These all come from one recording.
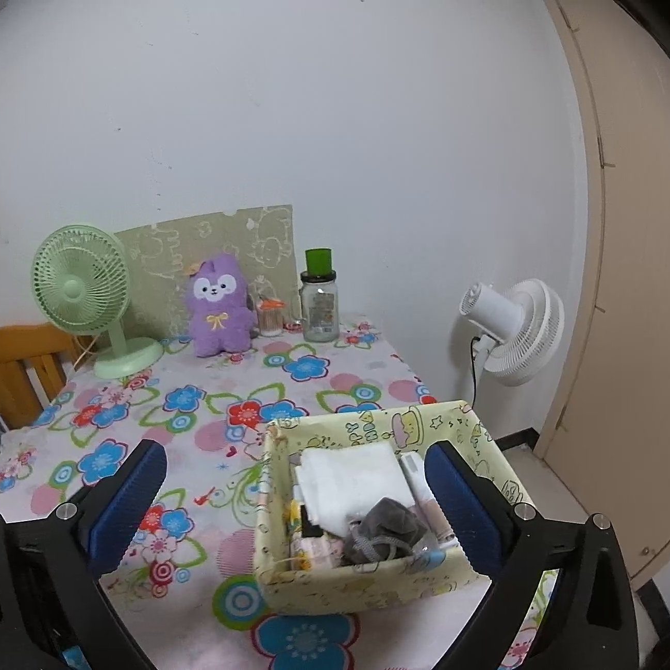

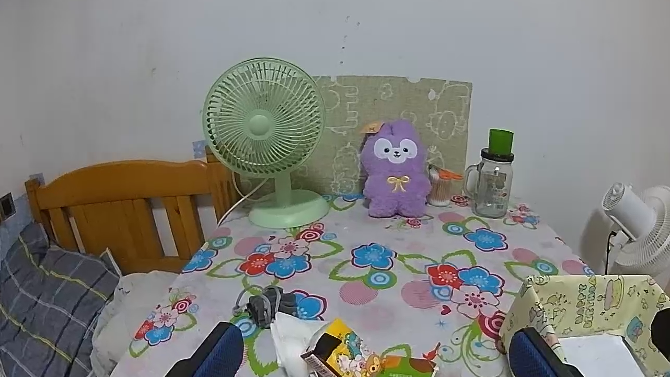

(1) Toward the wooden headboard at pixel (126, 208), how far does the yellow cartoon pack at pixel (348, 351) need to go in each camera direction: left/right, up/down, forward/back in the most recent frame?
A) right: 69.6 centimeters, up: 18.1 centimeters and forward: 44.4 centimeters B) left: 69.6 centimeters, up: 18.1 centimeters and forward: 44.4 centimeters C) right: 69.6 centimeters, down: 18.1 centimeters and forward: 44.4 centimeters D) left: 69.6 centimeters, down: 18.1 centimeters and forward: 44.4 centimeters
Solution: B)
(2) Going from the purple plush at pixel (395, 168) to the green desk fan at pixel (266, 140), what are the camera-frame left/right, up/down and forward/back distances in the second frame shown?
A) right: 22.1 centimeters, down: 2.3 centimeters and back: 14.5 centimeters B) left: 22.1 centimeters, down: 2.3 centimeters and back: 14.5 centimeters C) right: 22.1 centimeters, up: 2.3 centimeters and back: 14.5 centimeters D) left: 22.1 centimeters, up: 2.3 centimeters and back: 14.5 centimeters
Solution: D)
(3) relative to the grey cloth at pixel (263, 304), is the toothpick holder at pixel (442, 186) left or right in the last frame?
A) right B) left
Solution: A)
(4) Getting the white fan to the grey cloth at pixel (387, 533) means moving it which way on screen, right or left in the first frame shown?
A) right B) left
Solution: B)
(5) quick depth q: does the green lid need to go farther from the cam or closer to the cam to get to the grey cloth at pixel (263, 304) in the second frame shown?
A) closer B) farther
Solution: A)
